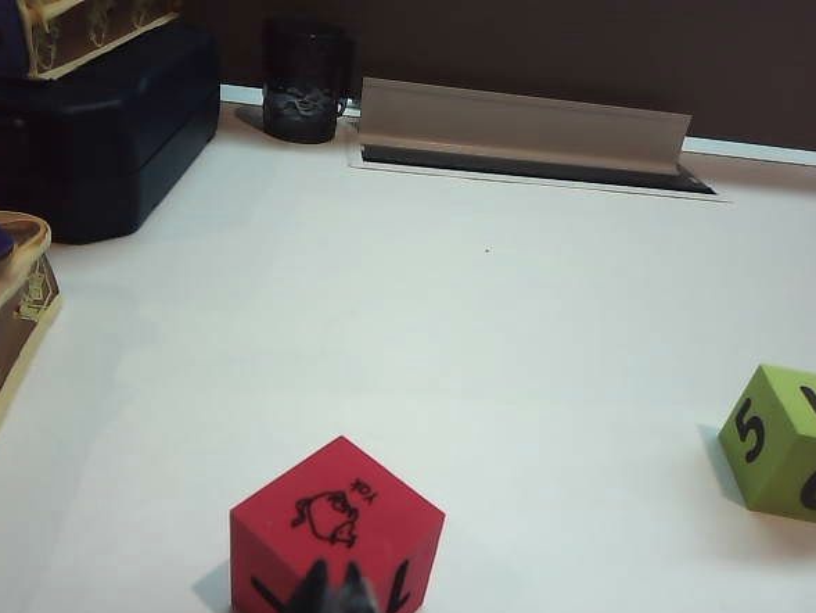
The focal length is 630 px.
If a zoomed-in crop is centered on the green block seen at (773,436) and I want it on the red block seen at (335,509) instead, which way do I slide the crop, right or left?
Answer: left
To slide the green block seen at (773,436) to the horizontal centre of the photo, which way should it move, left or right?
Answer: left
